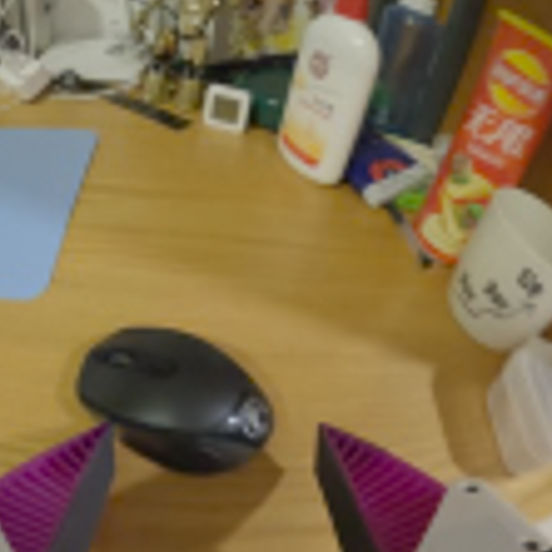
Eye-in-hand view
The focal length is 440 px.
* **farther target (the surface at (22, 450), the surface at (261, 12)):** the surface at (261, 12)
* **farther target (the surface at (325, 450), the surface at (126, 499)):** the surface at (126, 499)
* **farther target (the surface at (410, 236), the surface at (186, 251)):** the surface at (410, 236)
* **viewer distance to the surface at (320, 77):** 32.7 cm
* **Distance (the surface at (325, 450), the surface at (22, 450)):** 14.4 cm
